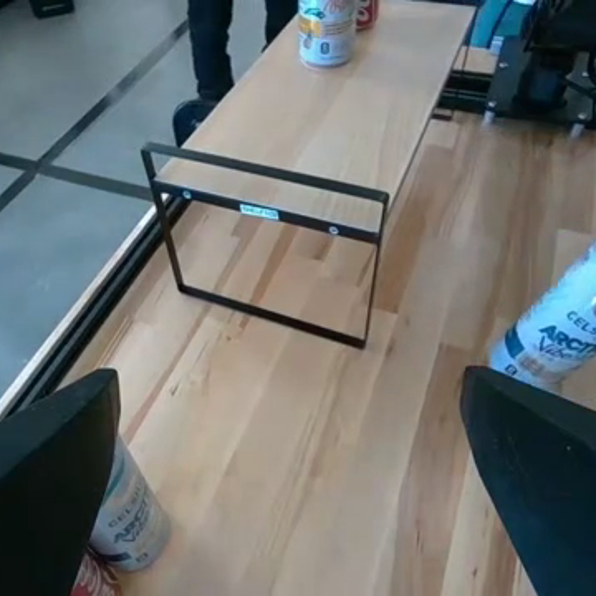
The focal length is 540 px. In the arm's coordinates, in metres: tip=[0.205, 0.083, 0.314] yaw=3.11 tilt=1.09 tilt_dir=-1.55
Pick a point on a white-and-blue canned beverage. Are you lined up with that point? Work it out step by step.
White-and-blue canned beverage: at (595, 305)
Going straight down, the gripper lands: below the picture
Offset right in the picture ≈ 0.201 m
Offset up in the picture ≈ 0.173 m
Picture right, in the arm's axes = (cos(yaw), sin(yaw)) = (cos(3.11), sin(3.11)) = (-1.000, 0.032)
Picture up, in the arm's axes = (-sin(yaw), cos(yaw)) = (-0.032, -1.000)
Move = offset right × picture right + offset up × picture up = 0.201 × (-1.000, 0.032) + 0.173 × (-0.032, -1.000) = (-0.207, -0.167) m
New position = tip + move = (0.205, 0.083) + (-0.207, -0.167) = (-0.002, -0.084) m
Length of the move = √((-0.207)² + (-0.167)²) = 0.266 m
Lined up (within 0.02 m)? 0.266 ≥ 0.02, so no
